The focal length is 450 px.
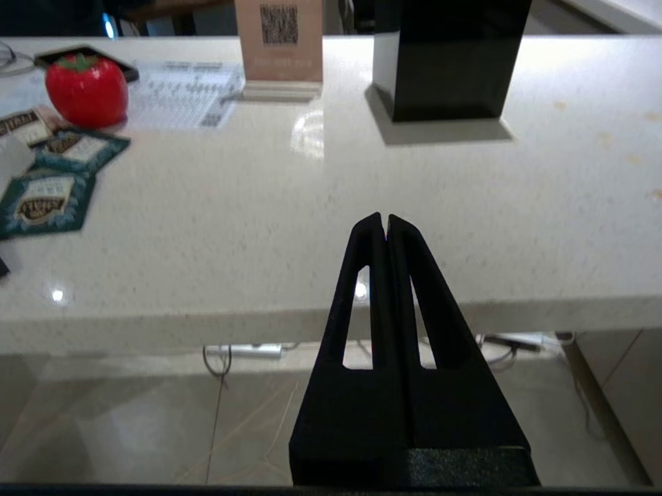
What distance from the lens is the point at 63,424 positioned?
47.30 inches

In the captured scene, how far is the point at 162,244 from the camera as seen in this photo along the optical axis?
0.364m

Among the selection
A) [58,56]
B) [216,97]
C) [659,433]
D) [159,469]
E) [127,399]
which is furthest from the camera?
[127,399]

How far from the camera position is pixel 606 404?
1206 millimetres

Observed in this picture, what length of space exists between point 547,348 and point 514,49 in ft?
3.659

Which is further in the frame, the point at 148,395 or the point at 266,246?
the point at 148,395

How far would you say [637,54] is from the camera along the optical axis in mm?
700

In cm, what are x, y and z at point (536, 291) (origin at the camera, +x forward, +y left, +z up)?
(32.1, -15.2, -3.1)

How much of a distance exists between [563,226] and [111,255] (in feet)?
1.221

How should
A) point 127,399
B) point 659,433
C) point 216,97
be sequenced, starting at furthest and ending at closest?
point 127,399
point 659,433
point 216,97

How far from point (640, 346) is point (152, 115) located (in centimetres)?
112.6

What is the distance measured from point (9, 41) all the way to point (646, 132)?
0.944 meters

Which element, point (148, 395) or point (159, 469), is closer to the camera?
point (159, 469)

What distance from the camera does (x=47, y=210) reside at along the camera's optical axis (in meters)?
0.389

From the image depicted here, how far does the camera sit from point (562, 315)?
1.064 ft

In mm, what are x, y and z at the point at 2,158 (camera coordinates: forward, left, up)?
(425, 304, 83)

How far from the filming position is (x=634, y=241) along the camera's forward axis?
0.361 m

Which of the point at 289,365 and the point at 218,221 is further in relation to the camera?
the point at 289,365

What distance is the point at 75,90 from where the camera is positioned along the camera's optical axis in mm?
471

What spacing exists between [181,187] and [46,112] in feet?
0.751

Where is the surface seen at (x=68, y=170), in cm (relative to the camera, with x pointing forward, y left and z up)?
(43.5, 24.8, 7.4)

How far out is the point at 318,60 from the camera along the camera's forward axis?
0.580m

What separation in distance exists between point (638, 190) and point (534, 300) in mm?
203
